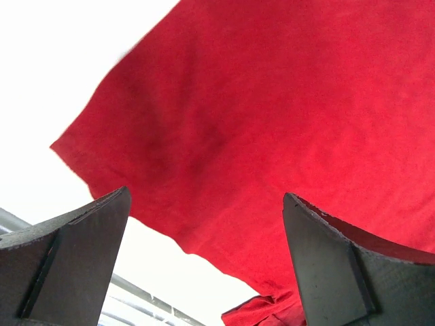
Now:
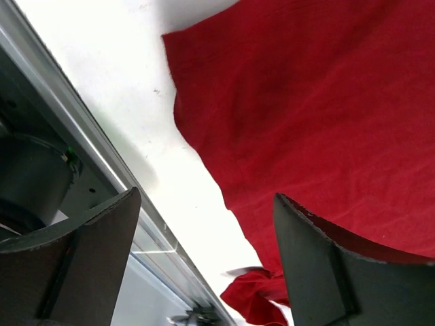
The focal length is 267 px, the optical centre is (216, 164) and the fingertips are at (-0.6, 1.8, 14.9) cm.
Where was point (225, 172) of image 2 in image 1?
[165, 222]
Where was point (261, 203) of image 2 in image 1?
[213, 236]
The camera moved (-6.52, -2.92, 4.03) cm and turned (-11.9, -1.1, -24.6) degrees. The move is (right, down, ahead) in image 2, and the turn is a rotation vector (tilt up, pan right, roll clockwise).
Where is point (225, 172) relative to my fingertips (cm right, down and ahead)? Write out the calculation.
Match in image 1: (165, 222)
Lens distortion: small
Without the rotation = (165, 222) rotated by (11.9, 1.1, 24.6) degrees = (163, 142)
Parallax in x = 163 - 225 = -62 px
Pixels from centre = 163 - 216 = -53 px
Depth = (focal length · move right - pixels from centre · move ahead) / parallax = (267 · (-6.52) - (-53) · 4.03) / (-62) = (-1740.84 - (-213.59)) / (-62) = -1527.25 / (-62) = 24.6 cm
Right of the camera = (x - centre x) · depth / focal length = (225 - 216) · 24.6 / 267 = 0.8 cm
Down from the camera = (y - centre y) · depth / focal length = (172 - 164) · 24.6 / 267 = 0.7 cm
From the fingertips = (right, down, depth) - fingertips = (0.8, 0.7, 24.6) - (-0.6, 1.8, 14.9) = (1.4, -1.1, 9.7) cm
Is that point where the fingertips would close? no
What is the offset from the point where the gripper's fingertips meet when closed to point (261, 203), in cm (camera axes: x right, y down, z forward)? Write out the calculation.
Match in image 1: (213, 236)
Lens distortion: small
Without the rotation = (213, 236) rotated by (11.9, 1.1, 24.6) degrees = (201, 174)
Parallax in x = 201 - 261 = -60 px
Pixels from centre = 201 - 216 = -15 px
Depth = (focal length · move right - pixels from centre · move ahead) / parallax = (267 · (-6.52) - (-15) · 4.03) / (-60) = (-1740.84 - (-60.45)) / (-60) = -1680.39 / (-60) = 28.0 cm
Right of the camera = (x - centre x) · depth / focal length = (261 - 216) · 28.0 / 267 = 4.7 cm
Down from the camera = (y - centre y) · depth / focal length = (203 - 164) · 28.0 / 267 = 4.1 cm
From the fingertips = (right, down, depth) - fingertips = (4.7, 4.1, 28.0) - (-0.6, 1.8, 14.9) = (5.3, 2.3, 13.1) cm
Is that point where the fingertips would close? no
